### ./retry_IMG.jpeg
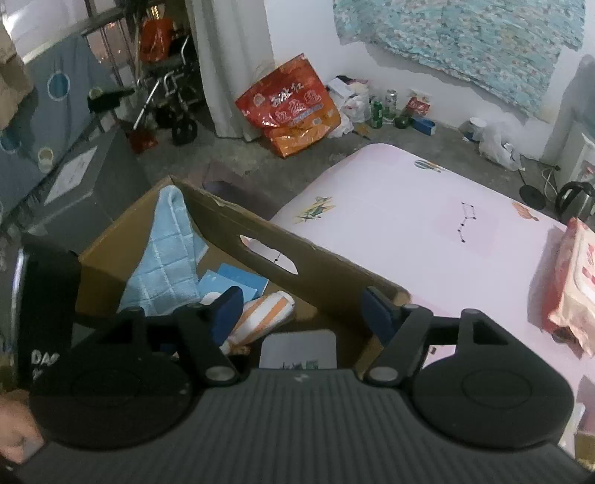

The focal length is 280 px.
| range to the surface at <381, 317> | 104 millimeters |
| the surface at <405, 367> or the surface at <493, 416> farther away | the surface at <405, 367> |
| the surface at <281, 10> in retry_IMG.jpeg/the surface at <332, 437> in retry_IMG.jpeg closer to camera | the surface at <332, 437> in retry_IMG.jpeg |
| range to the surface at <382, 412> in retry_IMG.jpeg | 47 millimeters |
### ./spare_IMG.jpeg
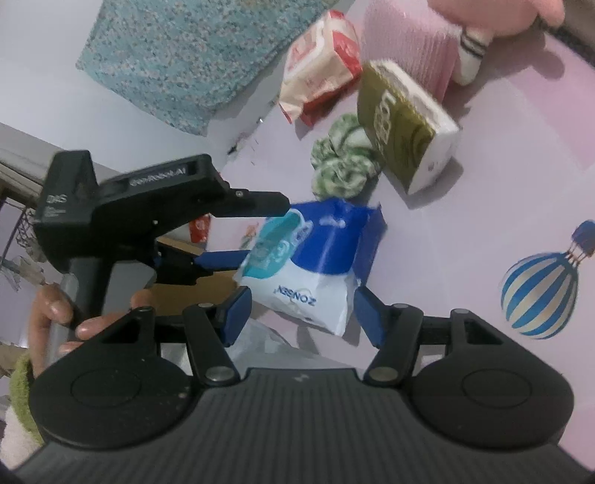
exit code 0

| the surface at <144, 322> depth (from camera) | 74 millimeters |
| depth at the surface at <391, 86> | 149 millimeters |
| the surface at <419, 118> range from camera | 139 millimeters |
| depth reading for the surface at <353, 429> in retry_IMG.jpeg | 43 millimeters |
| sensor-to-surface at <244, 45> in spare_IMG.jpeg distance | 1185 millimeters |
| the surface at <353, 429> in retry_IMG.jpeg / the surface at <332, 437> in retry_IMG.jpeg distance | 4 millimeters |
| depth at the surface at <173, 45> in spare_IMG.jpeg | 1099 millimeters |
